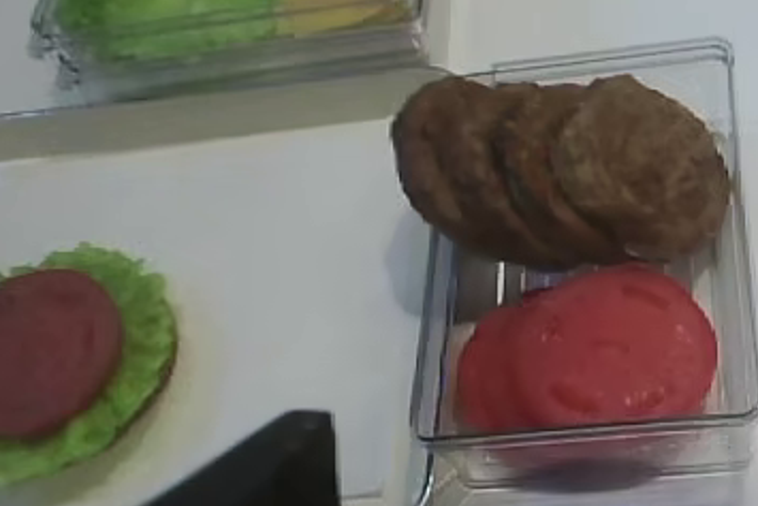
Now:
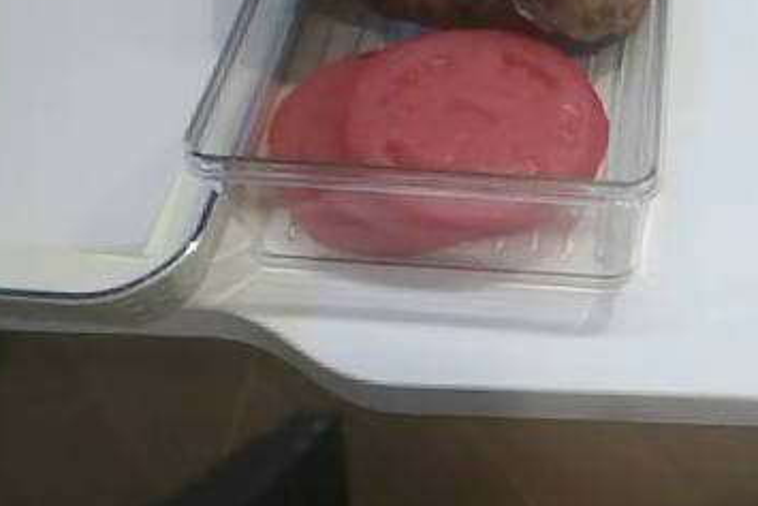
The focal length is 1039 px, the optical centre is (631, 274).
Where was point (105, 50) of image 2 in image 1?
[315, 318]
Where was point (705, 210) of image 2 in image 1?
out of view
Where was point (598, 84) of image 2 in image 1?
[698, 289]
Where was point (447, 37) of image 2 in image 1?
[576, 282]
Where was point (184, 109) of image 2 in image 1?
[385, 362]
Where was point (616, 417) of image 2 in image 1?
out of view
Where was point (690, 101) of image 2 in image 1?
out of view
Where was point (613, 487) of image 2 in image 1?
out of view
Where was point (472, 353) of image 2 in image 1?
out of view
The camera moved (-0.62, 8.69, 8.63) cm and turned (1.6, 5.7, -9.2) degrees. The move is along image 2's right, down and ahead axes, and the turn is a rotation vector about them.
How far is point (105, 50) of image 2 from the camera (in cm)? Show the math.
In image 1: (315, 318)
Lens distortion: small
Corrected for the turn = (315, 318) rotated by (-1.6, -5.7, 9.2) degrees = (193, 288)
Parallax in y = 288 − 50 = 238 px
Pixels from centre = 288 − 274 = 14 px
Depth = (focal length × move down − pixels from centre × move ahead) ÷ parallax = (1039 × 8.69 − 14 × 8.63) ÷ 238 = (9028.91 − 120.82) ÷ 238 = 8908.09 ÷ 238 = 37.4 cm
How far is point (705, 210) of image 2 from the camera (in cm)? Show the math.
In image 1: out of view, so can't triangulate
Depth by eye ≈ 34.6 cm
